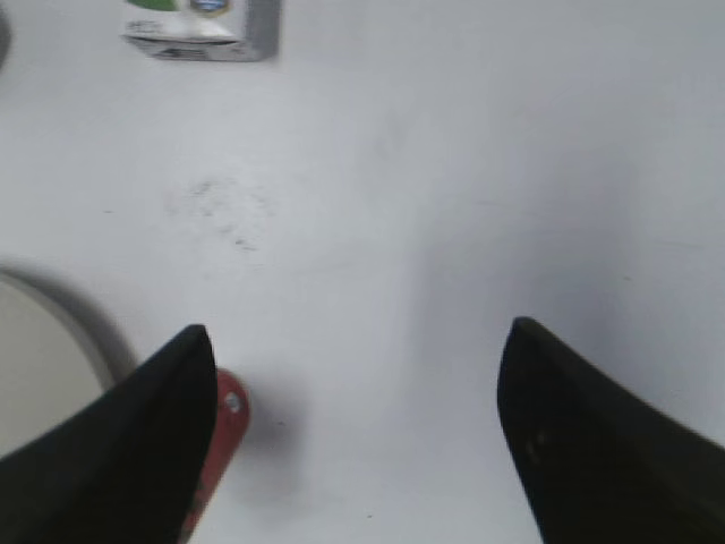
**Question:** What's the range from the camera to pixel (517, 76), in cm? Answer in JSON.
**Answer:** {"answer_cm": 32}

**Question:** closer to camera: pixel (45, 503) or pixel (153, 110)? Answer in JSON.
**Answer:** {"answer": "pixel (45, 503)"}

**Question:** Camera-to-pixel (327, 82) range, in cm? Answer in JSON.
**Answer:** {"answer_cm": 32}

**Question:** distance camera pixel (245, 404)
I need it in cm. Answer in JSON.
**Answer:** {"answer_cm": 35}

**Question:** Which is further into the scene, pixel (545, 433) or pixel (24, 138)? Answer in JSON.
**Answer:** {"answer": "pixel (24, 138)"}

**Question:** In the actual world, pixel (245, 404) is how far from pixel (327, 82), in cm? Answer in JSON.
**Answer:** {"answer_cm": 20}

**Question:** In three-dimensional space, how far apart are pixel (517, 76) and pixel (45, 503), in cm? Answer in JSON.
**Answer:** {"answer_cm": 31}

